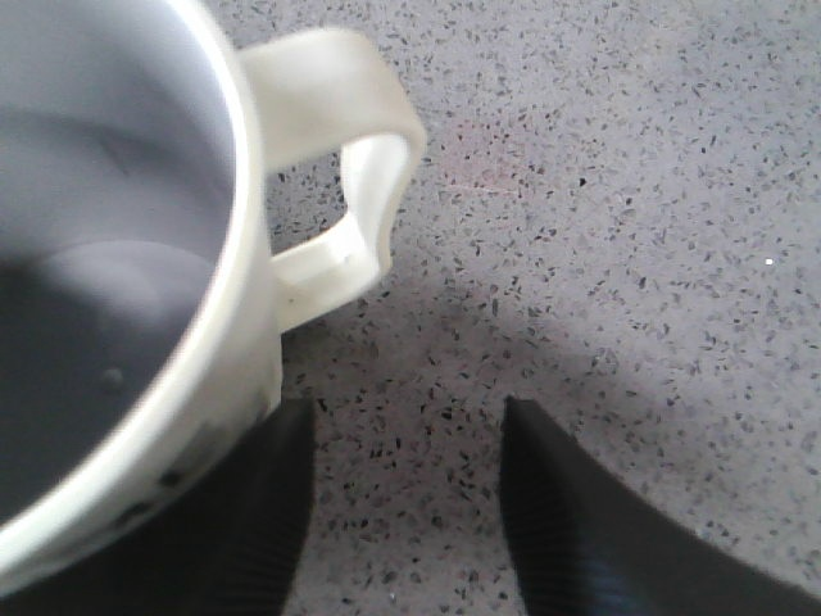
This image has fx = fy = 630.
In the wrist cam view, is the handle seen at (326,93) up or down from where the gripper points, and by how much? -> Up 6.6cm.
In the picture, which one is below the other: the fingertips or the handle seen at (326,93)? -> The fingertips.
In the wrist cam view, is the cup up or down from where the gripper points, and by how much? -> Up 1.3cm.
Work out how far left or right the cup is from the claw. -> Left 6.7cm.
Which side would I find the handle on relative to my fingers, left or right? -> Left.
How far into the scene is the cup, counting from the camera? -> 16.0cm.
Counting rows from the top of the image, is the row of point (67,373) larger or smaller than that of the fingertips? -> Smaller.
